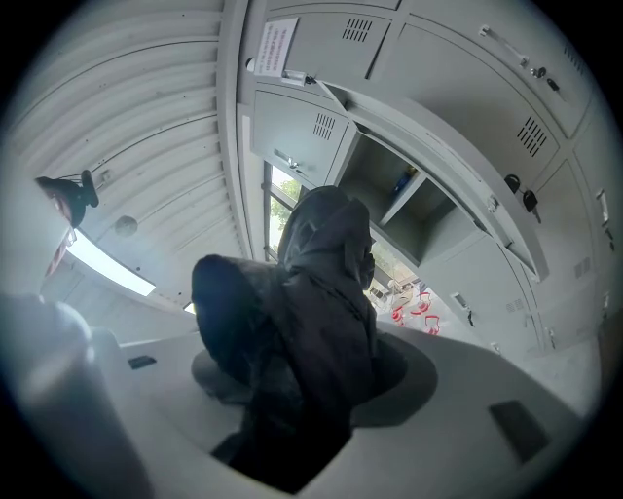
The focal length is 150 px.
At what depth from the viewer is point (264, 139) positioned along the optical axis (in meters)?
0.527

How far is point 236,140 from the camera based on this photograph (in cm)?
122.1

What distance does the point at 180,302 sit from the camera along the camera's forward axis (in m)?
2.296

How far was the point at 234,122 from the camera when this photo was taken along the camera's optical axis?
3.458 ft

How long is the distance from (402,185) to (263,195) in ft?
6.345

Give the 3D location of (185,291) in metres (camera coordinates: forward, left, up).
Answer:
(2.288, 2.458, -0.868)

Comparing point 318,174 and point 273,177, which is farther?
point 273,177

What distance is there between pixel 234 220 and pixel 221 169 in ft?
3.285

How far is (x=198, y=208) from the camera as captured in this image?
1.609 m

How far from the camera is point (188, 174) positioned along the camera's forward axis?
1229 millimetres

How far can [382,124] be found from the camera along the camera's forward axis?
0.192 meters

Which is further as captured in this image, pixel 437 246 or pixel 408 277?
pixel 408 277

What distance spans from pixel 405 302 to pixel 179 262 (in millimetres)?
3025

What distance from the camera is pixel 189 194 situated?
1.384m

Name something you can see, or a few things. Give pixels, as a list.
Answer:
- black folded fabric (326, 291)

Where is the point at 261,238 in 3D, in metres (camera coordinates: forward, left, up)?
(2.941, 1.034, 0.190)

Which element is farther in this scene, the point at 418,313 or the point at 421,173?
the point at 418,313

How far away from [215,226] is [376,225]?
238.3 centimetres
